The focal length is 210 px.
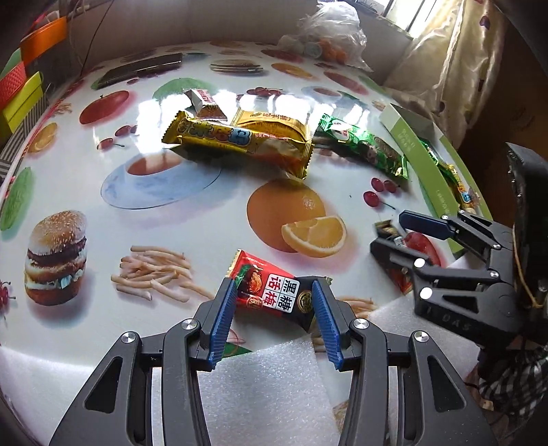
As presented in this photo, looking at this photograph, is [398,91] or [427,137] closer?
[427,137]

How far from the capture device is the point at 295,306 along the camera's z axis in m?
0.118

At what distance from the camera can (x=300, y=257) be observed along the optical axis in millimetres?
149

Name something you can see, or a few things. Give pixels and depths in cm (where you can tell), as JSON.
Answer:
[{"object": "gold bar", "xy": [236, 144], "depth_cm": 16.2}, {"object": "phone", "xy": [140, 69]}, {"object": "red-and-black candy packet", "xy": [267, 298], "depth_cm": 11.9}, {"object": "plastic bag", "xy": [329, 38]}, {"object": "yellow packet", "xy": [271, 124], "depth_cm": 18.1}, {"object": "small brown packet", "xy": [206, 103], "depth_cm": 18.1}]

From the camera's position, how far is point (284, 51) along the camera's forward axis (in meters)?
0.373

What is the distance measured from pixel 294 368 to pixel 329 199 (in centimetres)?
13.6

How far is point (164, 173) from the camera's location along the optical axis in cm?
15.6

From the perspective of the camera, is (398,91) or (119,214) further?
(398,91)

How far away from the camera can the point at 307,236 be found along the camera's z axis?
157 millimetres

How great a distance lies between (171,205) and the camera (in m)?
0.145

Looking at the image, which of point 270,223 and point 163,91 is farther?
point 163,91

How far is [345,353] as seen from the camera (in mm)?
66

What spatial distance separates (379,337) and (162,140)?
214 millimetres

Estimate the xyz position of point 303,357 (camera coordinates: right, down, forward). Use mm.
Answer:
(20, 81, 116)

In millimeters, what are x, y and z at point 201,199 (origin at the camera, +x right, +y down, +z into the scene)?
(-53, -23, 152)

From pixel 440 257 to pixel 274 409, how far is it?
0.224 m

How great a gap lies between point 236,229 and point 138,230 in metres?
0.074

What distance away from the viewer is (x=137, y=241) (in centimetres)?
12.7
